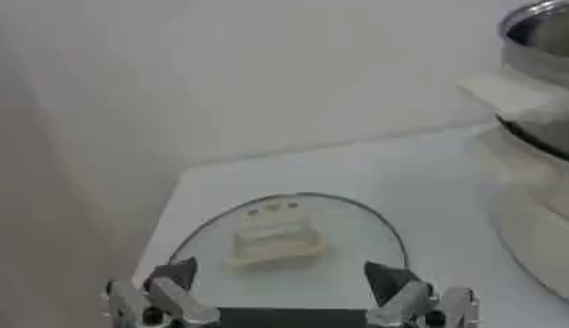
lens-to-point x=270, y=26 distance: 64.7 cm.
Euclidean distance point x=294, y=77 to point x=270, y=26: 8.7 cm.
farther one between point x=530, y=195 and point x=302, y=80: Point x=302, y=80.
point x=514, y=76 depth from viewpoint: 34.2 cm.
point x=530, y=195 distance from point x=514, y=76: 10.7 cm.
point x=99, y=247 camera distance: 89.6 cm.
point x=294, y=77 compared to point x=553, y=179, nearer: Point x=553, y=179.
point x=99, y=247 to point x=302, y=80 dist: 56.4 cm.
